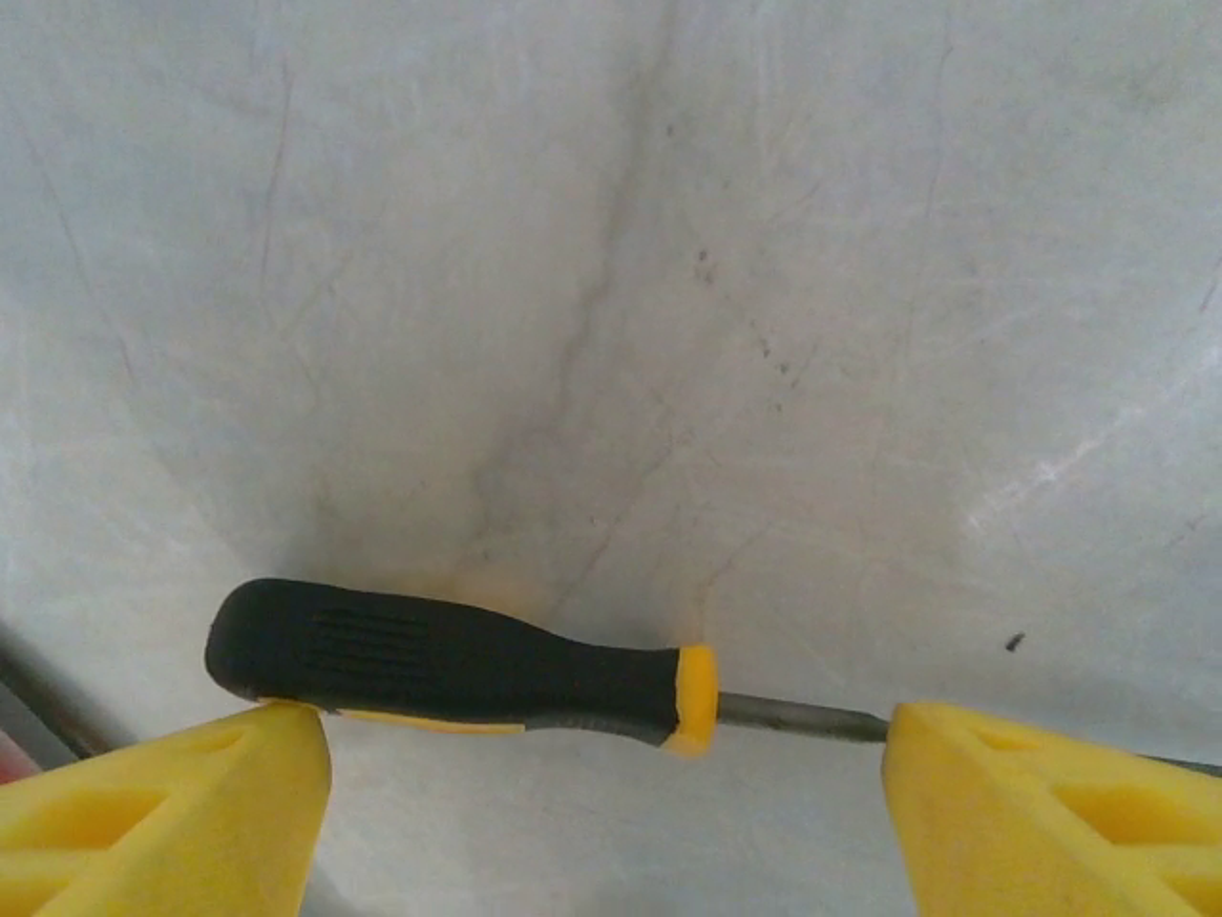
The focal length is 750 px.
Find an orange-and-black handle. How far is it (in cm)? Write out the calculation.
Position in the image: (430, 663)
Edge pixels: (212, 627), (715, 712)
Span in pixels = sqrt((715 - 212)^2 + (712 - 627)^2) = 510 px
Physical span ≈ 5.9 cm
Depth = focal length * physical span / span in pixels = 750 * 5.9 / 510 = 8.7 cm
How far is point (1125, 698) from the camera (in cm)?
10.1
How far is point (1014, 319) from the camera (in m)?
0.085
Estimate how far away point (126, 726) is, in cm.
10.9
